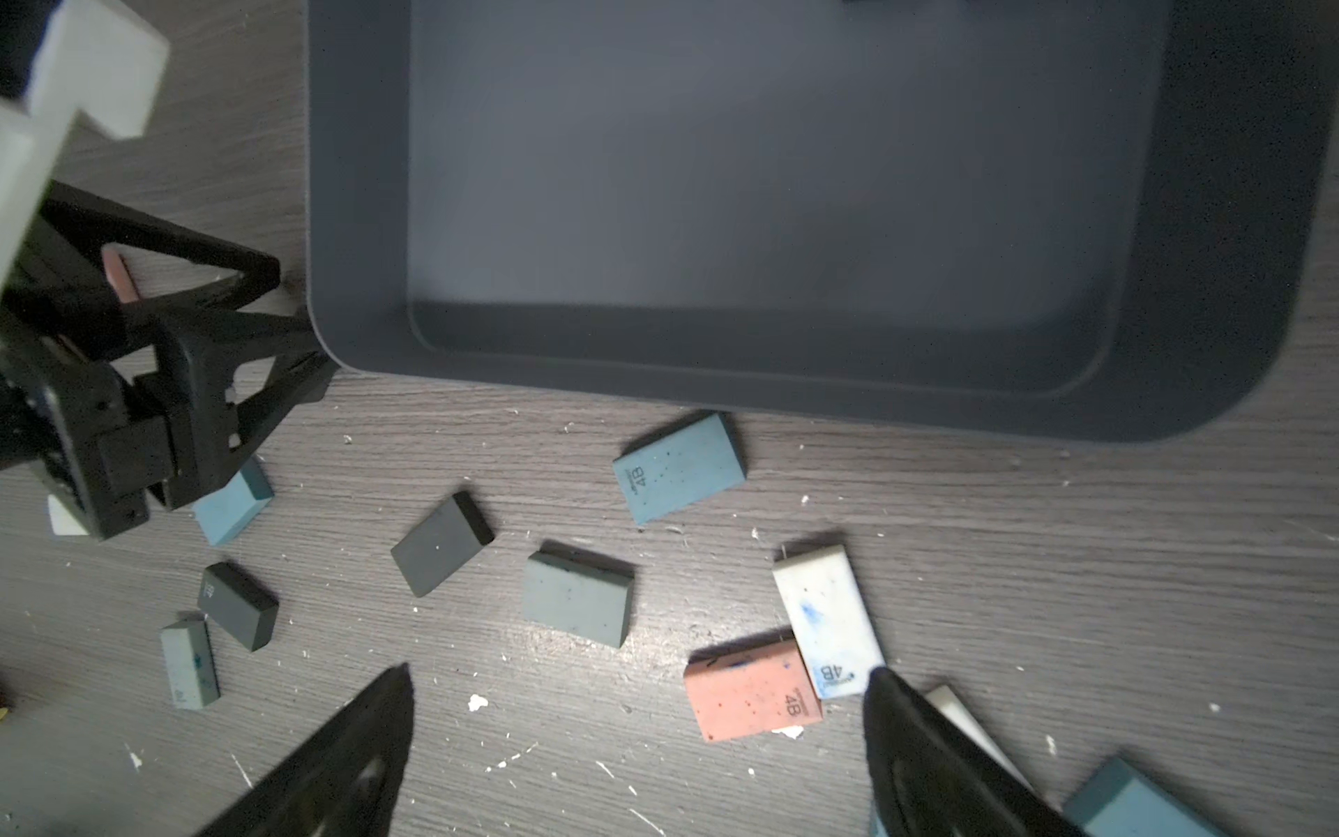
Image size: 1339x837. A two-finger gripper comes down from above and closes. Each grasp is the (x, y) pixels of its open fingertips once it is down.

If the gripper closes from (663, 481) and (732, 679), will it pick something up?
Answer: No

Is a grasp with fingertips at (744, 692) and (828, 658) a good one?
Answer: No

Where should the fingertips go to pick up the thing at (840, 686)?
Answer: [[734, 540], [810, 744]]

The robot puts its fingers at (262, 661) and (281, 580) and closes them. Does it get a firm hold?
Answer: Yes

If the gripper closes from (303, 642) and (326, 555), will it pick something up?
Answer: No

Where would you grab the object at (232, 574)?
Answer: [[201, 557], [302, 627]]

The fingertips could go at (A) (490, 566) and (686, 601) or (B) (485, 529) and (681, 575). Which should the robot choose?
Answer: A

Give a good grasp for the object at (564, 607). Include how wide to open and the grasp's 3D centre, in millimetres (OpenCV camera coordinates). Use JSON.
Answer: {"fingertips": [[577, 651], [584, 534]], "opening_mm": 48, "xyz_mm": [-28, 66, 195]}

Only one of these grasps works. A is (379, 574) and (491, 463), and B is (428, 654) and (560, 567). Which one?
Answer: A

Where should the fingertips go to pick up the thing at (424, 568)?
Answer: [[417, 497], [473, 591]]

